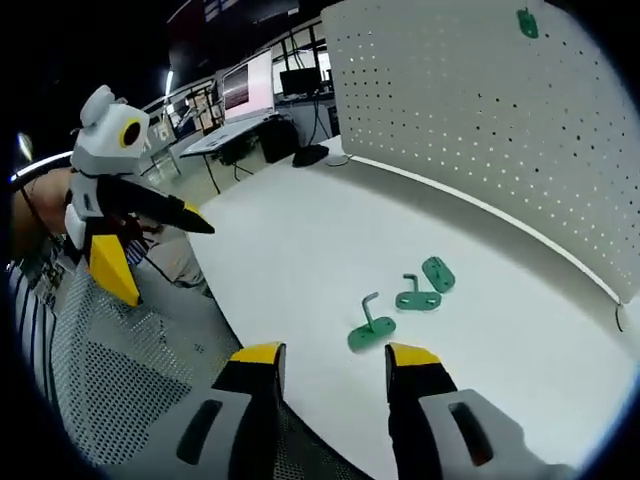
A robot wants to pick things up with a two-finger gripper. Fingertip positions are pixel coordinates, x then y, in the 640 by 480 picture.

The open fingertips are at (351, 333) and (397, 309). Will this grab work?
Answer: Yes

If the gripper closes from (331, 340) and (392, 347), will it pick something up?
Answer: No

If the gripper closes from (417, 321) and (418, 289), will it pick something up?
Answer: Yes

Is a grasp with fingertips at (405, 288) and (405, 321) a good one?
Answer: Yes

